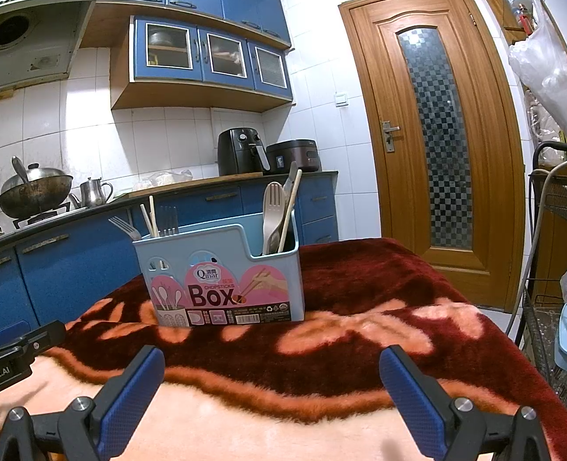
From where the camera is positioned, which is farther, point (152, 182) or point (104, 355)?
point (152, 182)

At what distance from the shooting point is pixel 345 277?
1.225 feet

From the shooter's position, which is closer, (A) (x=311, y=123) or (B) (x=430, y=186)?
(B) (x=430, y=186)

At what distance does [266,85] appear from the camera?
58.80 inches

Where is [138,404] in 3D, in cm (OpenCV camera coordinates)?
(-5.1, 5.9, 6.9)

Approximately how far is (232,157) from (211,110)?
0.48 metres

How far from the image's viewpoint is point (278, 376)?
184 millimetres

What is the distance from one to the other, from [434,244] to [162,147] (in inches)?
62.37

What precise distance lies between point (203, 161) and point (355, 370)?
5.047 feet

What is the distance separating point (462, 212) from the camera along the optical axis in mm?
1224

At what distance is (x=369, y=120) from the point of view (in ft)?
4.71

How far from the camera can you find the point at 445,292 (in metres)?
0.28

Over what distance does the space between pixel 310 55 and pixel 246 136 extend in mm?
810

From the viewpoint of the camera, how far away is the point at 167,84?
3.413ft

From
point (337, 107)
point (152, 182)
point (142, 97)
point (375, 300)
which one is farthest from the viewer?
point (337, 107)

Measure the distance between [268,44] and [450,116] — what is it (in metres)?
1.20

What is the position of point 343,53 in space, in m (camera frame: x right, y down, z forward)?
(0.379, -1.127, 1.410)

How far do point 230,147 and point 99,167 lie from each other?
2.207ft

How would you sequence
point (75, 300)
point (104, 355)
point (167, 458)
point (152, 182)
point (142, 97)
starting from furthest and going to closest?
point (142, 97), point (152, 182), point (75, 300), point (104, 355), point (167, 458)

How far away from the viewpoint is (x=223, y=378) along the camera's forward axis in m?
0.19

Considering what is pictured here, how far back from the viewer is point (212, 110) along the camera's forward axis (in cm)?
156.4

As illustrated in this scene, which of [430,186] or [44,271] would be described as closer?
[44,271]

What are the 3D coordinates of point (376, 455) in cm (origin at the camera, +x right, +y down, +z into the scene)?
(5.3, 11.7, 10.0)
